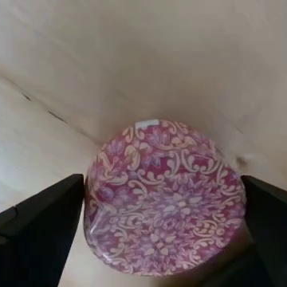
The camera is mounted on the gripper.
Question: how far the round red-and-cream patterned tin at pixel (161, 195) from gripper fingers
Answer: The round red-and-cream patterned tin at pixel (161, 195) sits 0.9 in from the gripper's fingertips.

